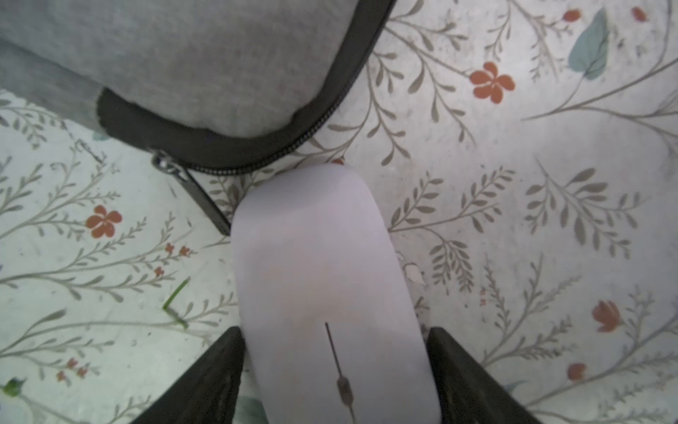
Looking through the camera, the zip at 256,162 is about 8 cm away.
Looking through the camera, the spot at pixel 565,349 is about 10 cm away.
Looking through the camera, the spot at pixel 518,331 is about 10 cm away.
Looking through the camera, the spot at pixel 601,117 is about 11 cm away.
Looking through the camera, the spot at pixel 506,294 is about 10 cm away.
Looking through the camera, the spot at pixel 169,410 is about 6 cm away.
